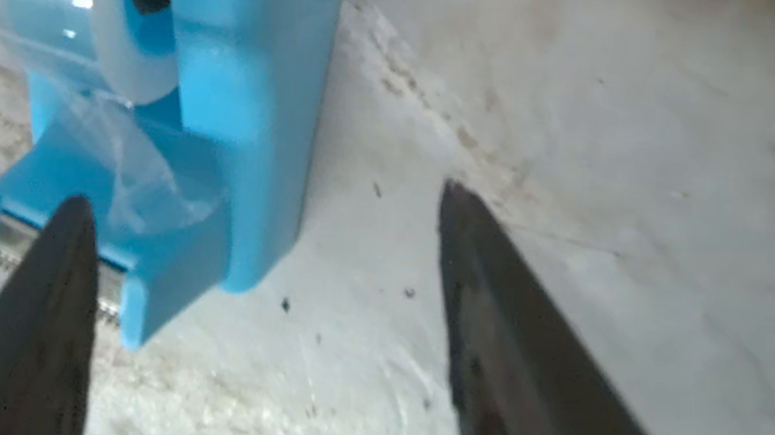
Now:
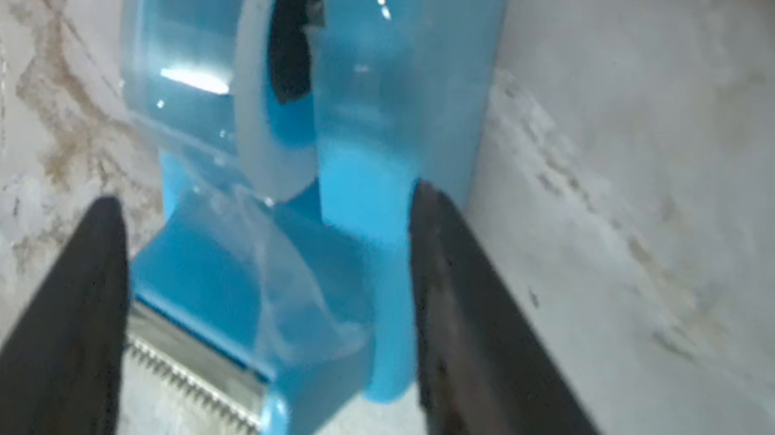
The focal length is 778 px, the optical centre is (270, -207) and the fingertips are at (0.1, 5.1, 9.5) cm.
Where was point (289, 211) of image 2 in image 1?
[150, 118]
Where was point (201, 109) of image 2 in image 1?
[61, 20]
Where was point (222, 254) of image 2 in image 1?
[86, 161]
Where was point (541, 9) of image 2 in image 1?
out of view
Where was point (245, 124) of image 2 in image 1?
[104, 32]
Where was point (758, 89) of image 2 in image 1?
out of view
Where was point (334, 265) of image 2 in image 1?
[193, 165]
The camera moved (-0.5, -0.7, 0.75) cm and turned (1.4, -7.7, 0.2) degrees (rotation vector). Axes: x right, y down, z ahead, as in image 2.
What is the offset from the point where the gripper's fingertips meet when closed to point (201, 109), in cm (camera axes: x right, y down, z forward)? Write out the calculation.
In image 1: (61, 20)
Lens distortion: small
With the camera's turn undone = (61, 20) rotated by (-1.4, 7.7, -0.2) degrees = (170, 35)
Shift in y = 35 - 109 = -74 px
Pixels from centre = 35 - (-207) = 242 px
Depth = (focal length * move down - pixels from centre * move ahead) / shift = (778 * (-0.7) - 242 * 0.75) / (-74) = (-544.6 - 181.5) / (-74) = -726.1 / (-74) = 9.8 cm
Right of the camera: about -0.9 cm
Down from the camera: about 3.7 cm
From the fingertips = (right, down, depth) - fingertips = (-0.9, 3.7, 9.8) - (0.1, 5.1, 9.5) = (-1.0, -1.4, 0.3) cm
Between the fingers? maybe
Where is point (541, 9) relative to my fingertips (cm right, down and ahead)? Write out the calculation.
In image 1: out of view, so can't triangulate
Depth: about 12.9 cm
Right of the camera: about 4.5 cm
Down from the camera: about 3.3 cm
From the fingertips = (right, down, depth) - fingertips = (4.5, 3.3, 12.9) - (0.1, 5.1, 9.5) = (4.4, -1.8, 3.4) cm
Between the fingers? no
